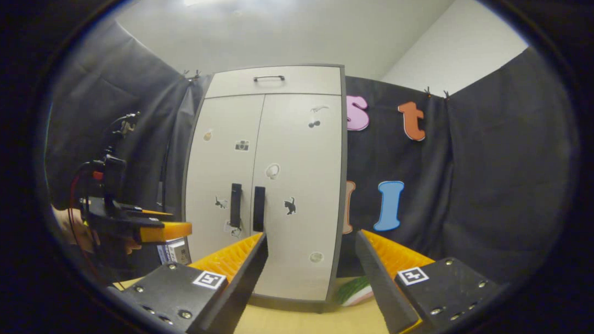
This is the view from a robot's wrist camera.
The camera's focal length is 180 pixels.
the surface at (386, 197) ↔ the cabinet at (291, 179) distance (m): 0.592
the surface at (337, 51) vs the surface at (167, 122) depth delta (m): 1.128
depth to the surface at (266, 173) (m): 0.488
the surface at (369, 140) depth from viewpoint (m): 0.842
Euclidean distance the surface at (266, 173) to the surface at (337, 51) (m): 2.513
